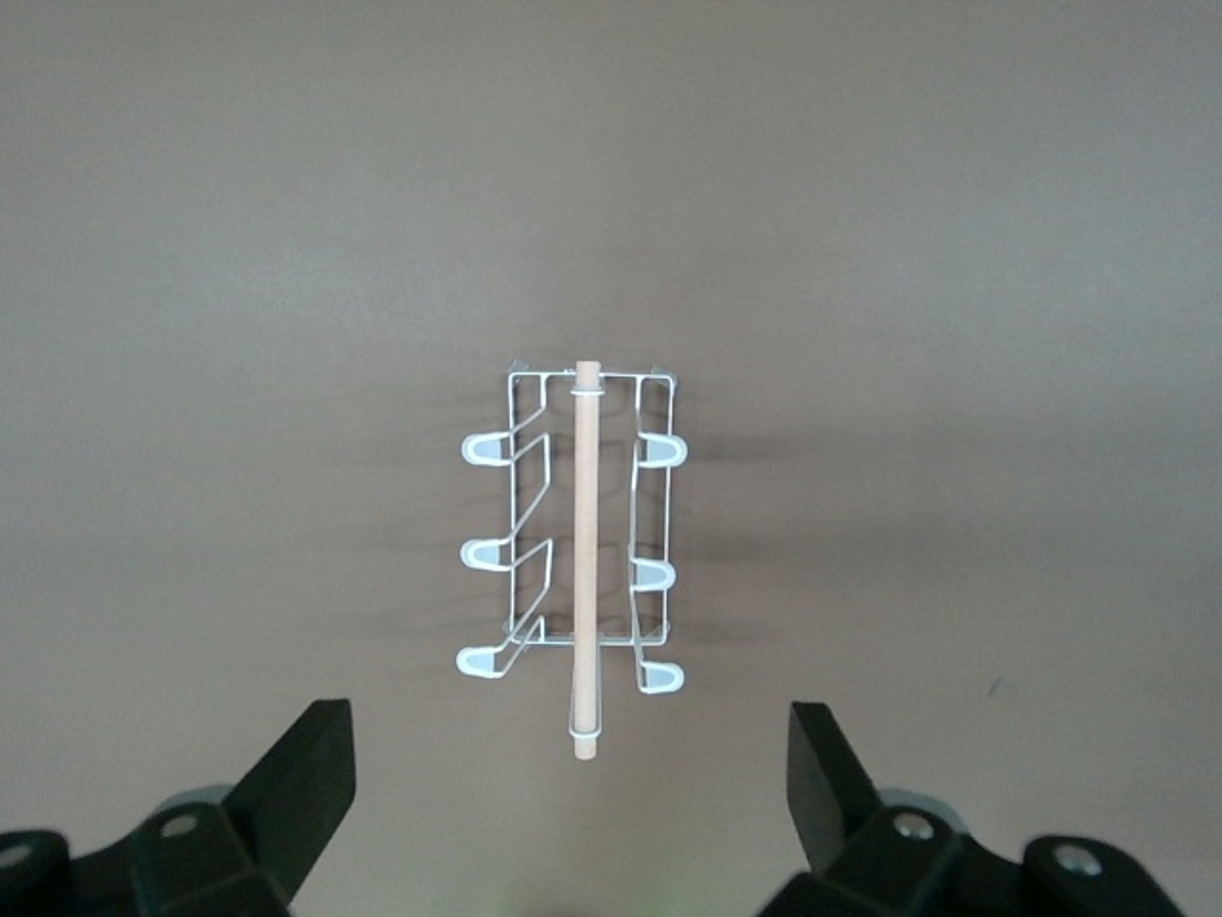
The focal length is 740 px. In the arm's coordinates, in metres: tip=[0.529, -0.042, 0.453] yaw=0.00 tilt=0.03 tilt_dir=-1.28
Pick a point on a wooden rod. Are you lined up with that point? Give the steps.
Wooden rod: at (587, 405)
Where the gripper would land: (595, 515)
Error right in the picture ~ -0.004 m
Error up in the picture ~ 0.065 m
Picture right, in the arm's axes = (cos(yaw), sin(yaw)) = (cos(0.00), sin(0.00)) = (1.000, 0.000)
Picture up, in the arm's axes = (-sin(yaw), cos(yaw)) = (0.000, 1.000)
Move = error right * picture right + error up * picture up = -0.004 * (1.000, 0.000) + 0.065 * (0.000, 1.000) = (-0.004, 0.065) m
Target = tip + move = (0.529, -0.042) + (-0.004, 0.065) = (0.525, 0.023) m
Length of the move = sqrt((-0.004)**2 + 0.065**2) = 0.065 m
Lined up (within 0.02 m)? 0.065 >= 0.02, so no
